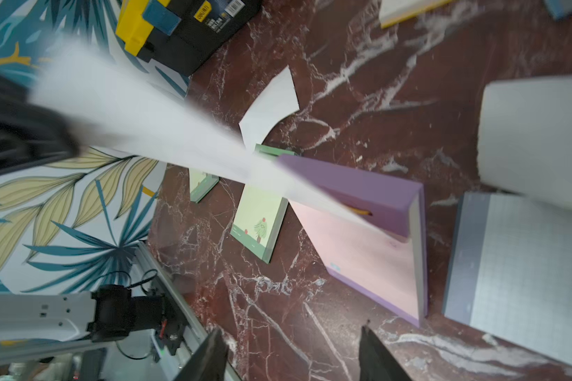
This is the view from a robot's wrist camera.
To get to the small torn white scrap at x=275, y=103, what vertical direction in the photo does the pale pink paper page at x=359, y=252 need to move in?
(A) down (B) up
(B) up
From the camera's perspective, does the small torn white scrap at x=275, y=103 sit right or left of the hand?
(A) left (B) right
(A) left
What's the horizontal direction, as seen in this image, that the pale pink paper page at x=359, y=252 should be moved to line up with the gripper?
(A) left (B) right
(A) left
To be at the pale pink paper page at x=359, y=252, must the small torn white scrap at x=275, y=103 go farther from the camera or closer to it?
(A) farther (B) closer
(B) closer
